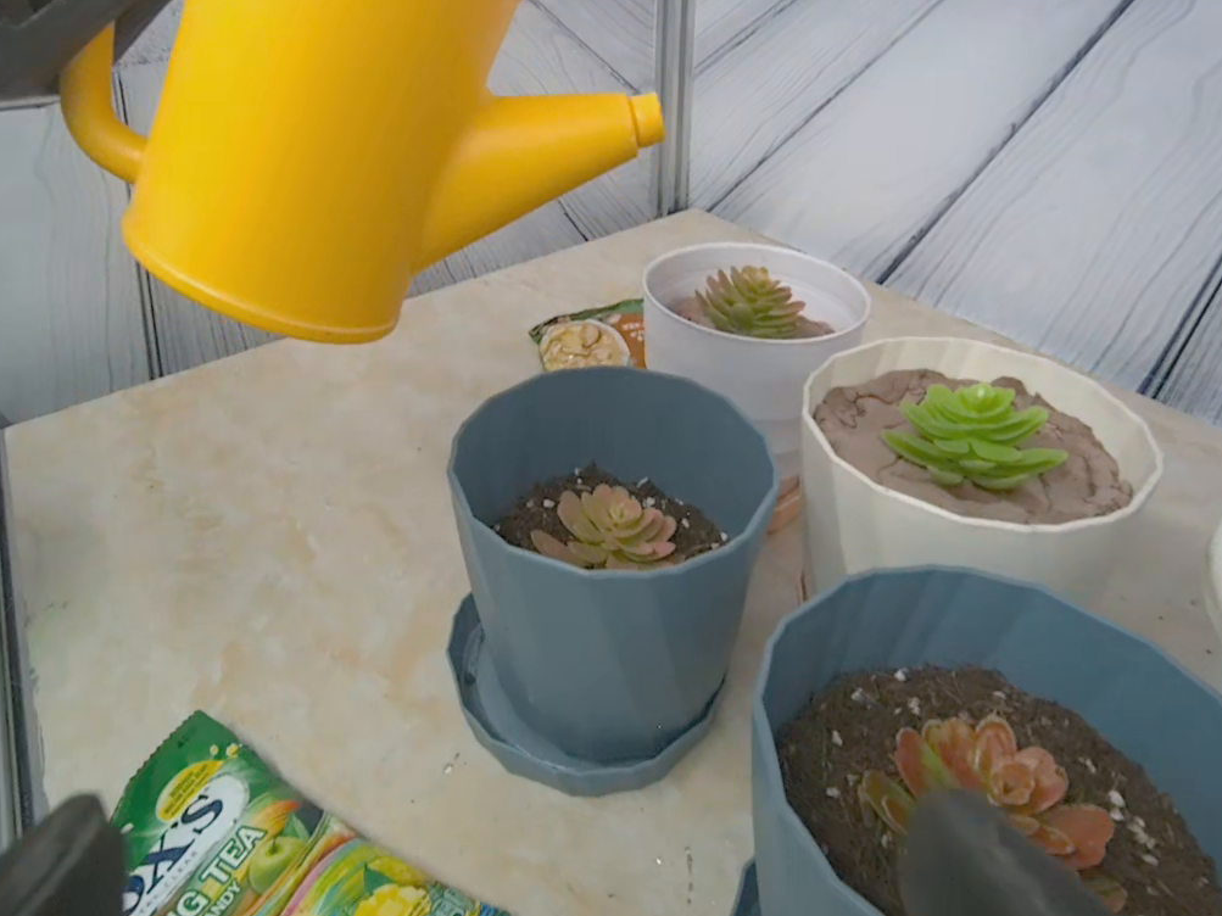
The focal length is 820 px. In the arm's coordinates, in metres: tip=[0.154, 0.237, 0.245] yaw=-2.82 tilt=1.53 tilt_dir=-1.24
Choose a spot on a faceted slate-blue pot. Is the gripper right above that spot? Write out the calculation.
Faceted slate-blue pot: at (609, 660)
Going straight down, the gripper lands: below the image
Gap right in the image ≈ 0.022 m
Gap up in the image ≈ 0.160 m
Image right, in the arm's axes = (cos(yaw), sin(yaw)) = (cos(-2.82), sin(-2.82)) = (-0.949, -0.316)
Image up, in the arm's axes = (-sin(yaw), cos(yaw)) = (0.316, -0.949)
Move = gap right × image right + gap up × image up = 0.022 × (-0.949, -0.316) + 0.160 × (0.316, -0.949) = (0.030, -0.159) m
Goal = tip + move = (0.154, 0.237) + (0.030, -0.159) = (0.184, 0.078) m
Distance to move = √(0.030² + (-0.159)²) = 0.162 m
Lined up (within 0.02 m)? 0.162 ≥ 0.02, so no
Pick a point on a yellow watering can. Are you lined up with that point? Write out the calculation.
Yellow watering can: at (333, 91)
Going straight down, the gripper lands: below the image
Gap right in the image ≈ -0.053 m
Gap up in the image ≈ 0.167 m
Image right, in the arm's axes = (cos(yaw), sin(yaw)) = (cos(-2.82), sin(-2.82)) = (-0.949, -0.316)
Image up, in the arm's axes = (-sin(yaw), cos(yaw)) = (0.316, -0.949)
Move = gap right × image right + gap up × image up = -0.053 × (-0.949, -0.316) + 0.167 × (0.316, -0.949) = (0.103, -0.142) m
Goal = tip + move = (0.154, 0.237) + (0.103, -0.142) = (0.257, 0.095) m
Distance to move = √(0.103² + (-0.142)²) = 0.175 m
Lined up (within 0.02 m)? 0.175 ≥ 0.02, so no
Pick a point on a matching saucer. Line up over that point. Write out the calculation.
Matching saucer: at (564, 770)
Going straight down, the gripper lands: below the image
Gap right in the image ≈ 0.002 m
Gap up in the image ≈ 0.165 m
Image right, in the arm's axes = (cos(yaw), sin(yaw)) = (cos(-2.82), sin(-2.82)) = (-0.949, -0.316)
Image up, in the arm's axes = (-sin(yaw), cos(yaw)) = (0.316, -0.949)
Move = gap right × image right + gap up × image up = 0.002 × (-0.949, -0.316) + 0.165 × (0.316, -0.949) = (0.050, -0.157) m
Goal = tip + move = (0.154, 0.237) + (0.050, -0.157) = (0.204, 0.080) m
Distance to move = √(0.050² + (-0.157)²) = 0.165 m
Lined up before the move (within 0.02 m)? 0.165 ≥ 0.02, so no
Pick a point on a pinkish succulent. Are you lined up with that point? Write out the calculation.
Pinkish succulent: at (603, 530)
Going straight down, the gripper lands: below the image
Gap right in the image ≈ 0.024 m
Gap up in the image ≈ 0.220 m
Image right, in the arm's axes = (cos(yaw), sin(yaw)) = (cos(-2.82), sin(-2.82)) = (-0.949, -0.316)
Image up, in the arm's axes = (-sin(yaw), cos(yaw)) = (0.316, -0.949)
Move = gap right × image right + gap up × image up = 0.024 × (-0.949, -0.316) + 0.220 × (0.316, -0.949) = (0.047, -0.216) m
Goal = tip + move = (0.154, 0.237) + (0.047, -0.216) = (0.201, 0.021) m
Distance to move = √(0.047² + (-0.216)²) = 0.221 m
Lined up (within 0.02 m)? 0.221 ≥ 0.02, so no
